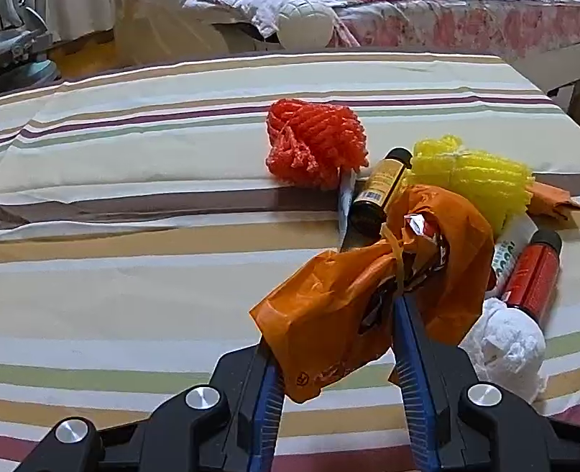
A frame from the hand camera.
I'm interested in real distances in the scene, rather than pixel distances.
**Question:** The spot at pixel (139, 288) is how far from the spot at pixel (356, 135)?
**Answer:** I'd say 15.2cm.

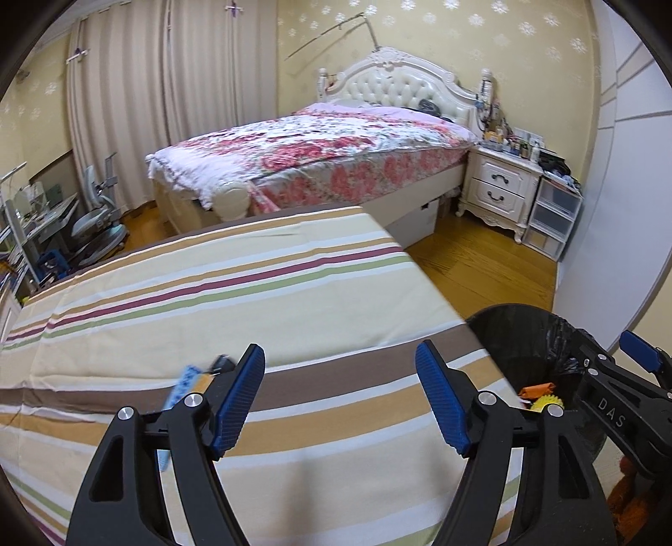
**Question:** The spot at pixel (289, 318) is how far from the spot at pixel (486, 108)?
**Answer:** I'd say 213.7cm.

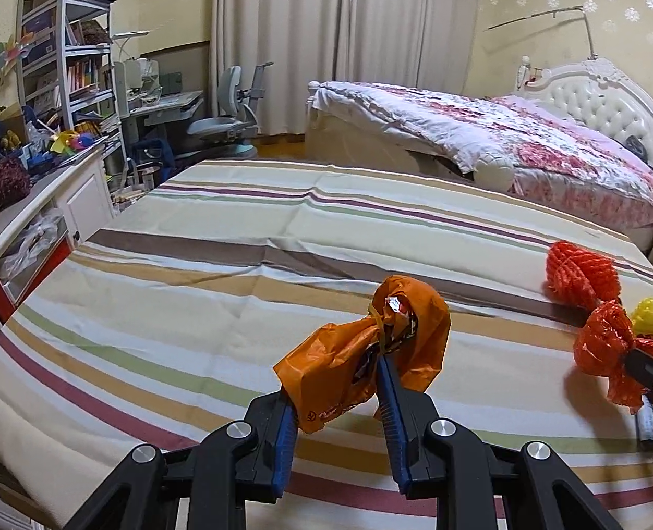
**Question:** The spot at pixel (292, 293) is how far from the spot at pixel (425, 401)?
**Answer:** I'd say 16.7cm.

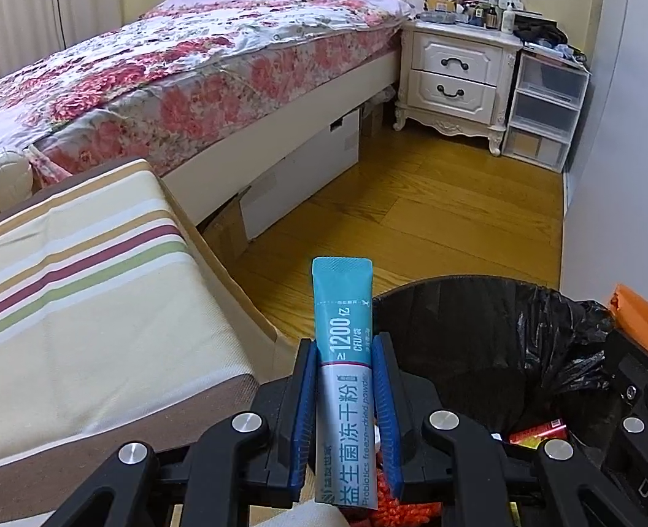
**Question:** The spot at pixel (434, 252) is how far from the spot at pixel (374, 77)?
**Answer:** I'd say 79.7cm.

